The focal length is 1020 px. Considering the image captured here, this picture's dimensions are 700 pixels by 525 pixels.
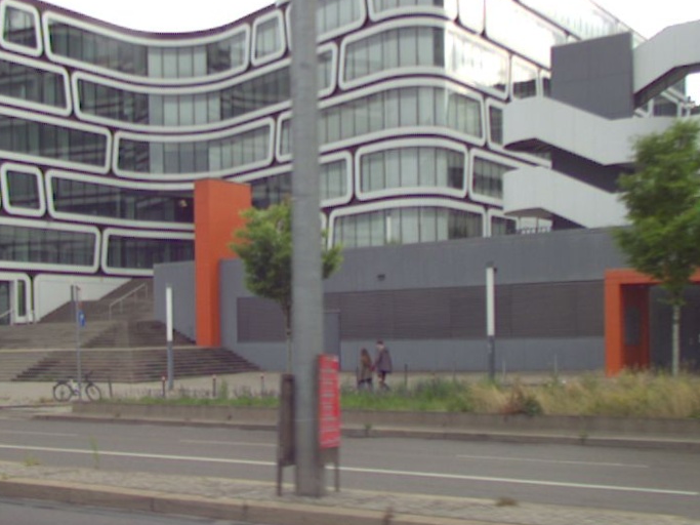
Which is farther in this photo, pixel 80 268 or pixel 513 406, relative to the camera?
pixel 80 268

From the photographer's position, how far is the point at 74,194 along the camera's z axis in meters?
78.0

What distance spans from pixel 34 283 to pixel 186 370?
25680 mm

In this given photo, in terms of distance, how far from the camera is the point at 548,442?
19092mm

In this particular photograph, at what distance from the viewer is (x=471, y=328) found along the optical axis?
145 feet

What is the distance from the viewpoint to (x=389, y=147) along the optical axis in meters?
63.8

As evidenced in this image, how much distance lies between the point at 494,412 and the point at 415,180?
4342 centimetres

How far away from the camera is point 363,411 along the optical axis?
73.0ft

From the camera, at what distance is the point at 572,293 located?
1659 inches

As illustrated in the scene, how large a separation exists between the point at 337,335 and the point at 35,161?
30212 mm

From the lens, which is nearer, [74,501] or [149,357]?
[74,501]

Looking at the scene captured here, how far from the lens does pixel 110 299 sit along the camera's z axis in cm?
6706

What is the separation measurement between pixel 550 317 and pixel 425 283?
227 inches

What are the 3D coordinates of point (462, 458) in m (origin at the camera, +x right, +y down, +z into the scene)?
(1.69, 2.93, 15.90)

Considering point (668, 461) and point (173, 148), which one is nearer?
point (668, 461)

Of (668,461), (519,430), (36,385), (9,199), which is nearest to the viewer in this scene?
(668,461)

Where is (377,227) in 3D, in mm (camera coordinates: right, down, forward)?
(1545, -2058, 64592)

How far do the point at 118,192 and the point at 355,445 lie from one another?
59.6 metres

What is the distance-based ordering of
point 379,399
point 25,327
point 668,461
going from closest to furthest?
point 668,461 → point 379,399 → point 25,327

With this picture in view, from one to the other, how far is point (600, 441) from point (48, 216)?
55.6 metres

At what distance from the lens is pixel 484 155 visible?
6898cm

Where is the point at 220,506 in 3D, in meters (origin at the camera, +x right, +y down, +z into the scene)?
(-1.18, 2.15, 9.13)

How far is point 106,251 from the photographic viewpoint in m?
72.6
